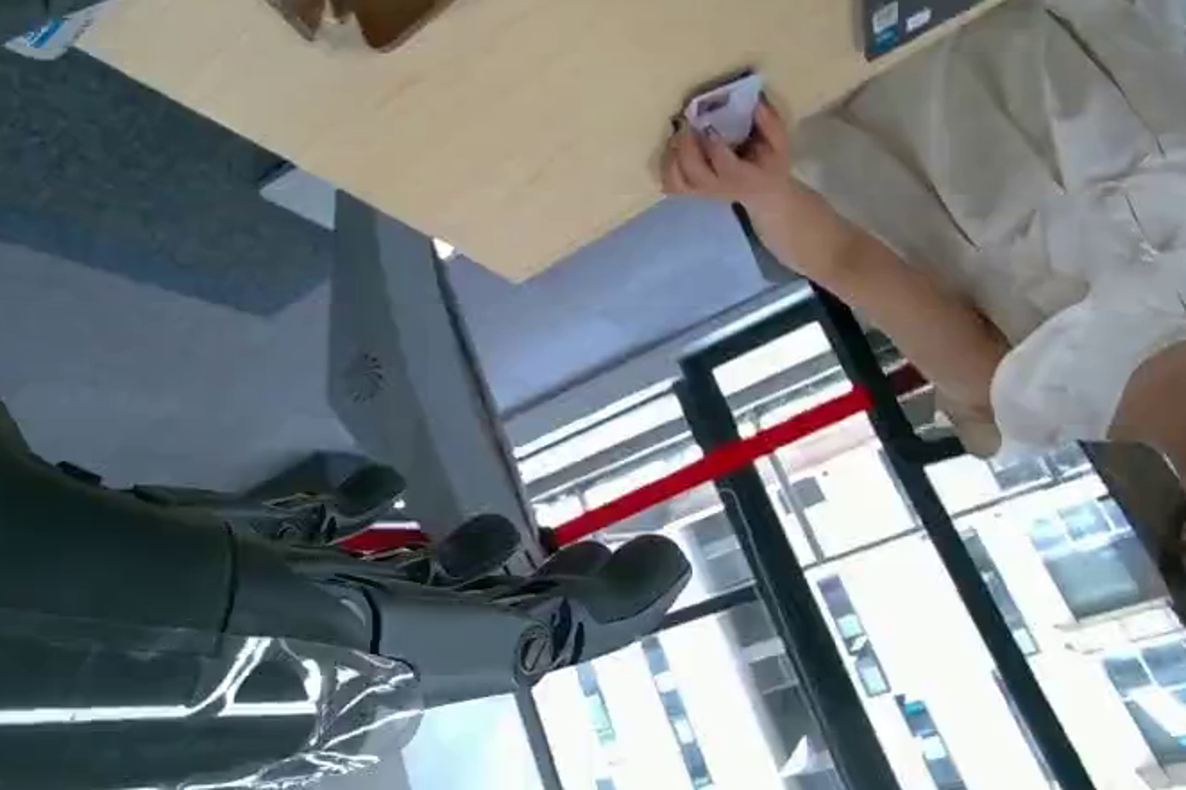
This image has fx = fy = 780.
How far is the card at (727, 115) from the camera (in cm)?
57.6
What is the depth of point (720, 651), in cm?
353.1
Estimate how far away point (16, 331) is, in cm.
190.0
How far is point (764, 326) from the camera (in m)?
3.659
